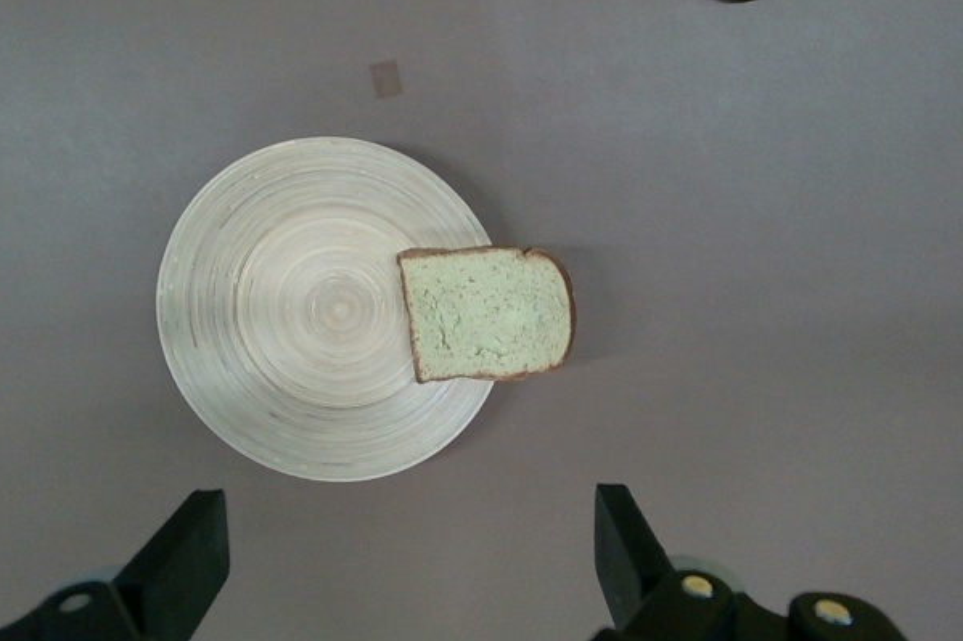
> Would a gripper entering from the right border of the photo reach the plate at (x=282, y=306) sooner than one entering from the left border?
no
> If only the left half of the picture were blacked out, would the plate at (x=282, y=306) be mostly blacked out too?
yes
